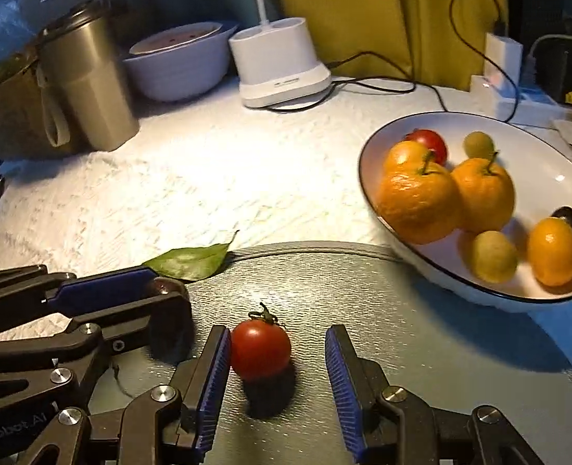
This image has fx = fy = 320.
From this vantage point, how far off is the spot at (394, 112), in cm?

29 centimeters.

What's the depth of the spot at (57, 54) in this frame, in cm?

21 centimeters.

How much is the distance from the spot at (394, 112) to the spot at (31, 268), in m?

0.32 meters.

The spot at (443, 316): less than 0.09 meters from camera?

No.

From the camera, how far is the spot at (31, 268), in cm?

13 centimeters.

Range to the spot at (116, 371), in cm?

14 centimeters.

